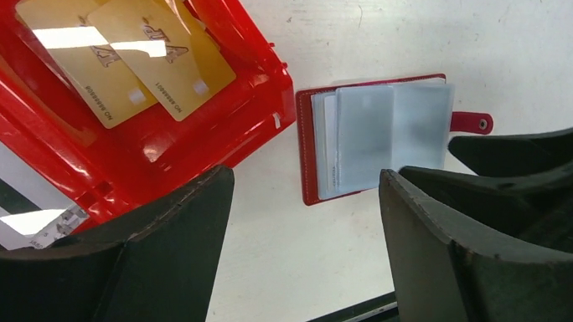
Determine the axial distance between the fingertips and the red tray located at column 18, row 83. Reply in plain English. Moving straight along its axis, the tool tip reaches the level of the red tray located at column 18, row 83 after 0.043 m.
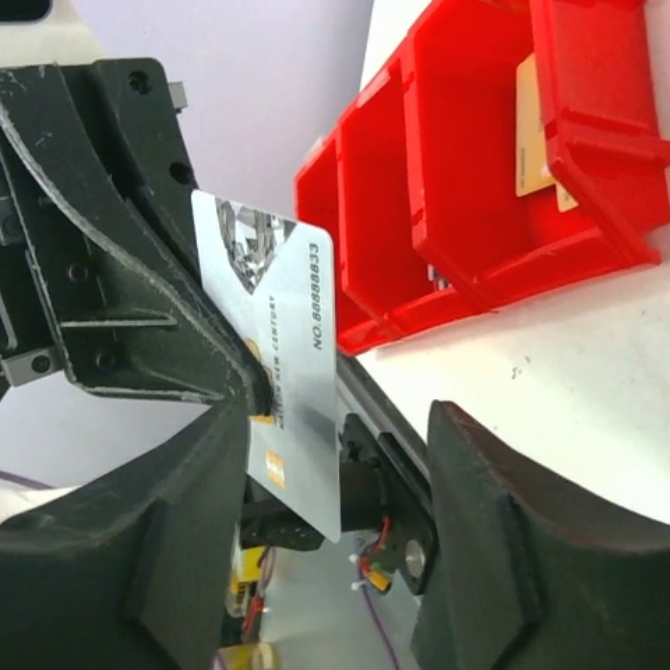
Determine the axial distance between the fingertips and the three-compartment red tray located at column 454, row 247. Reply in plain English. Moving straight along its axis, the tool tip reaches the level of the three-compartment red tray located at column 454, row 247 after 0.189 m.
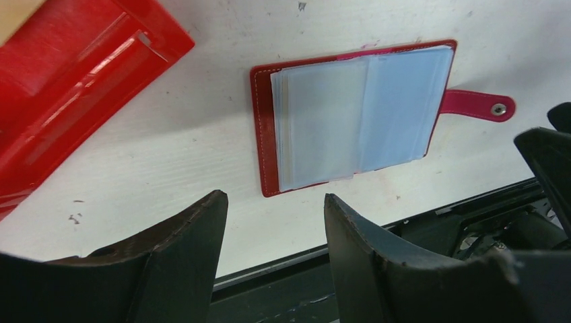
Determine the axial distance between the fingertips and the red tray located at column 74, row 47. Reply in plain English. Moving straight along its axis, the tool tip reaches the level of the red tray located at column 74, row 47 after 0.051 m.
